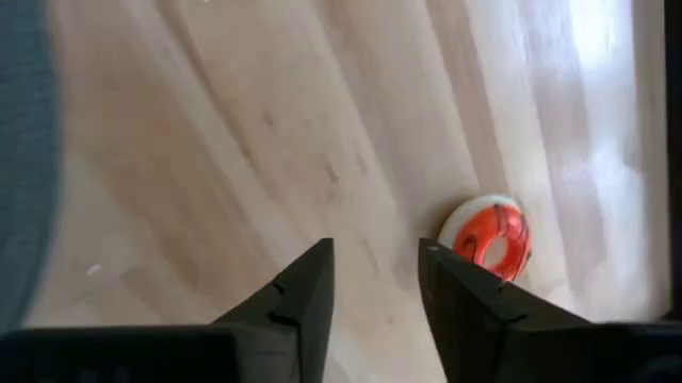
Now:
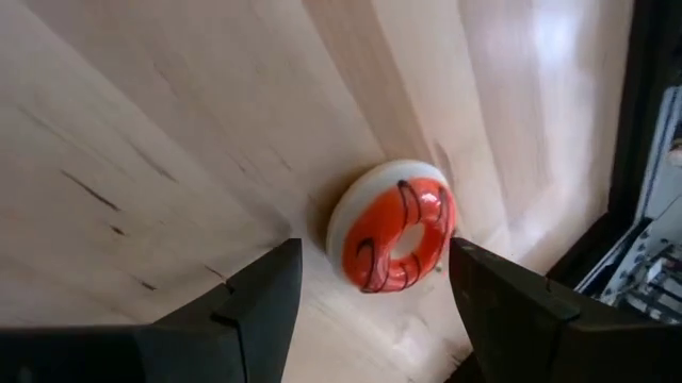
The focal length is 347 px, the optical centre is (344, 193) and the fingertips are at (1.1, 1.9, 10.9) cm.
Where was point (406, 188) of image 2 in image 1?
[499, 209]
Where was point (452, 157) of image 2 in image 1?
[526, 209]
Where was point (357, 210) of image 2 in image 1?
[465, 217]
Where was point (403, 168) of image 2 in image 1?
[496, 197]
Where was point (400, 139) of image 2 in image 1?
[493, 183]
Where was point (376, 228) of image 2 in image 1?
[479, 231]
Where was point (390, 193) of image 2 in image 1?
[488, 209]
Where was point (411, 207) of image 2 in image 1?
[502, 223]
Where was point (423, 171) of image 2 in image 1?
[510, 202]
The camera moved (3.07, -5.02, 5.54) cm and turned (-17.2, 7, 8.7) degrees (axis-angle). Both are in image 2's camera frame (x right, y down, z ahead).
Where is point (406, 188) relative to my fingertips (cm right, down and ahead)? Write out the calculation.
In image 1: (499, 209)
Lens distortion: small
Without the rotation = (499, 209) rotated by (17.2, -7, -8.7) degrees = (448, 84)
Parallax in y = 84 - 188 = -104 px
Pixels from centre = 84 - 193 = -109 px
Depth = (focal length × move down - pixels from centre × move ahead) / parallax = (347 × (-5.02) - (-109) × 5.54) / (-104) = (-1741.94 - (-603.86)) / (-104) = -1138.08 / (-104) = 10.9 cm
Right of the camera = (x - centre x) × depth / focal length = (406 - 344) × 10.9 / 347 = 1.9 cm
Down from the camera = (y - centre y) × depth / focal length = (188 - 193) × 10.9 / 347 = -0.2 cm
Offset = (right, down, depth) - fingertips = (1.9, -0.2, 10.9) - (1.1, 1.9, 10.9) = (0.8, -2.1, 0.0) cm
If I closed now, would that point be between the fingertips? no
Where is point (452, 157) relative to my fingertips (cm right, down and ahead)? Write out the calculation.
In image 1: (526, 209)
Lens distortion: small
Without the rotation = (526, 209) rotated by (17.2, -7, -8.7) degrees = (474, 80)
Parallax in y = 80 - 157 = -77 px
Pixels from centre = 80 - 193 = -113 px
Depth = (focal length × move down - pixels from centre × move ahead) / parallax = (347 × (-5.02) - (-113) × 5.54) / (-77) = (-1741.94 - (-626.02)) / (-77) = -1115.92 / (-77) = 14.5 cm
Right of the camera = (x - centre x) × depth / focal length = (452 - 344) × 14.5 / 347 = 4.5 cm
Down from the camera = (y - centre y) × depth / focal length = (157 - 193) × 14.5 / 347 = -1.5 cm
Offset = (right, down, depth) - fingertips = (4.5, -1.5, 14.5) - (1.1, 1.9, 10.9) = (3.4, -3.4, 3.6) cm
If I closed now, would that point be between the fingertips? no
